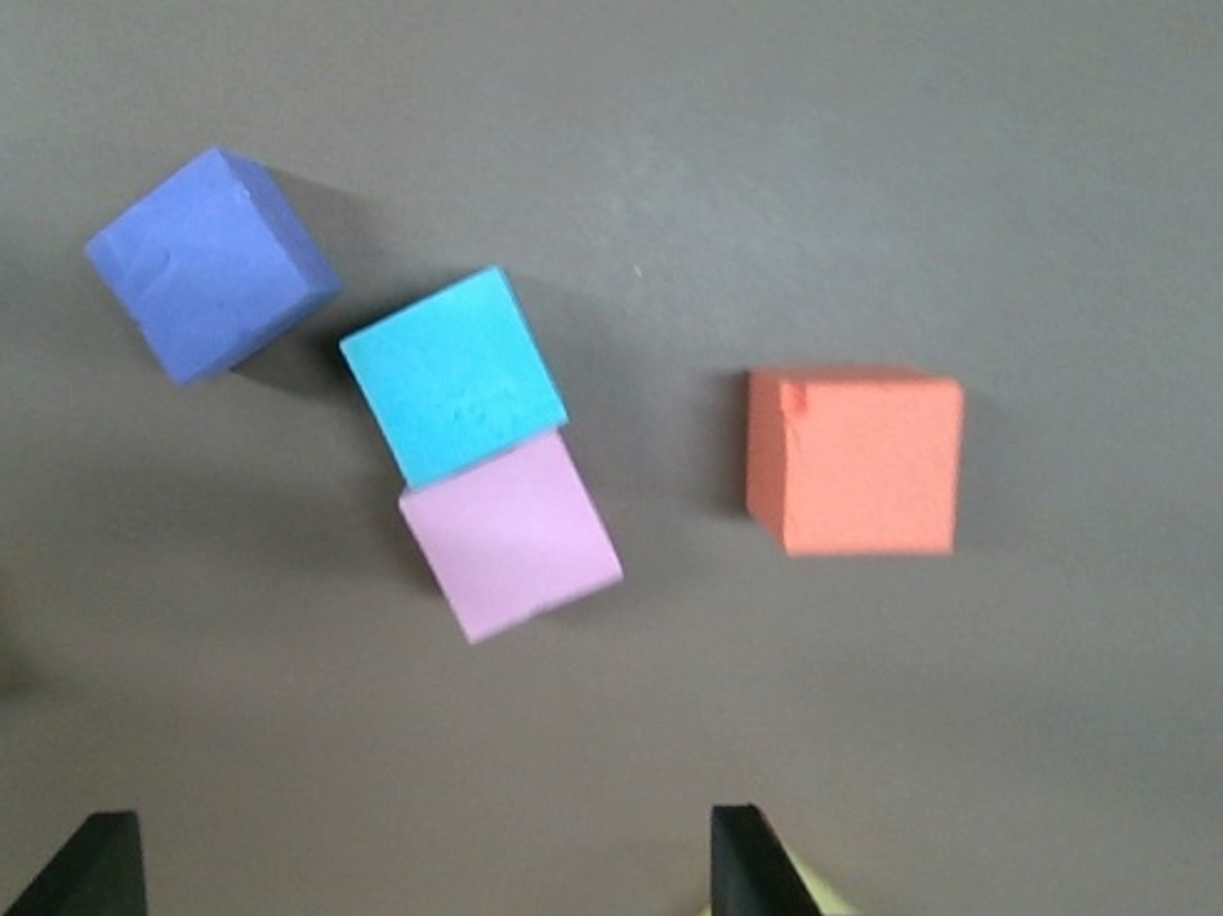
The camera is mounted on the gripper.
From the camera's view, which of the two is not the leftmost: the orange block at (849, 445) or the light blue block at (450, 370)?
the orange block
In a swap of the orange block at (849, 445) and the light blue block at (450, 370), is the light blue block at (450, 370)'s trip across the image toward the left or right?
right
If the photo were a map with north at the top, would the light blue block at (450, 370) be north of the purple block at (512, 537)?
yes
